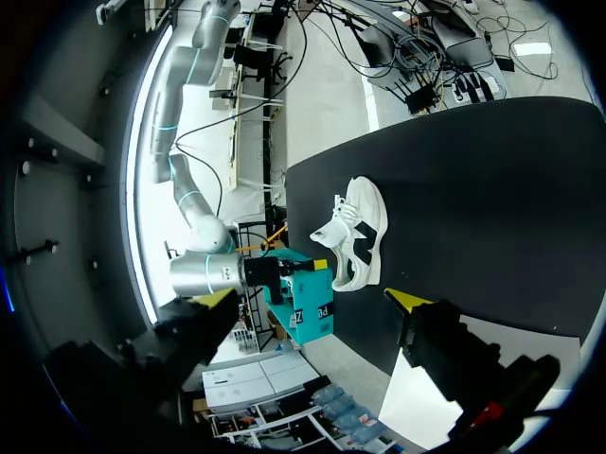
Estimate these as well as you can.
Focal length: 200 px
What depth does the camera see the teal shoebox at 308,298 at? Estimated at 640 millimetres.
Is the shoe at 359,232 more than 300 millimetres from where the picture was taken? Reply YES or NO. YES
Depth reading at pixel 337,236? Its depth is about 439 millimetres.
For the log: distance between pixel 215,106 and the shoe at 359,232? Roughly 3680 millimetres in a straight line.
am i right that pixel 215,106 is further from camera than pixel 378,261
Reply YES or NO. YES
